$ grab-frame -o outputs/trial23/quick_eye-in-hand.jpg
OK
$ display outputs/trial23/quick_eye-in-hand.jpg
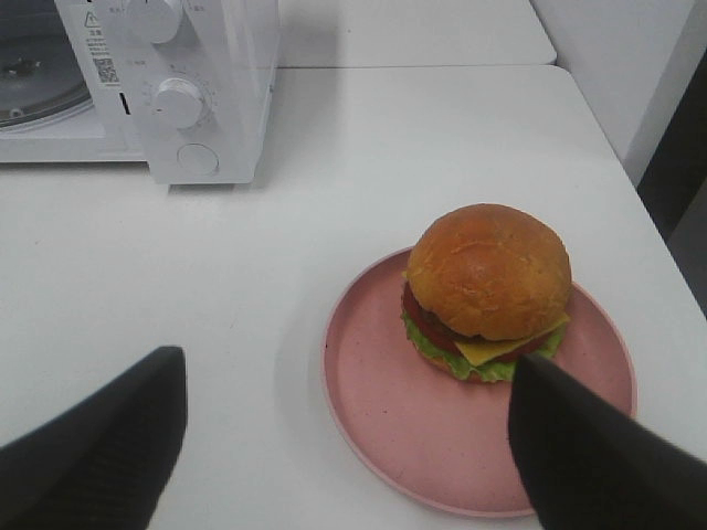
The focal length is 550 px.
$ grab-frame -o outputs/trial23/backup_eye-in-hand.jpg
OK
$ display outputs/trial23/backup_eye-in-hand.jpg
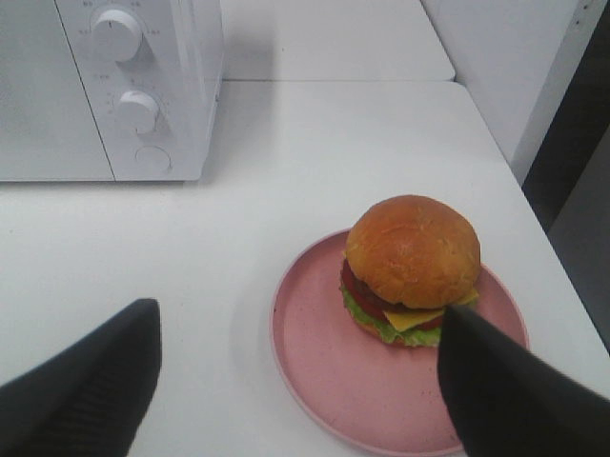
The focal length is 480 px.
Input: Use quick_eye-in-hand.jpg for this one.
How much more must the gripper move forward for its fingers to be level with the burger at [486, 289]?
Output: 20.0 cm
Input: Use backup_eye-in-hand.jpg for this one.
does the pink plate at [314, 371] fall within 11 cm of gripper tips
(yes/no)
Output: No
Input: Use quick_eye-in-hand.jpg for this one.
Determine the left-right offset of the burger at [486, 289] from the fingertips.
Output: 8.4 cm to the right
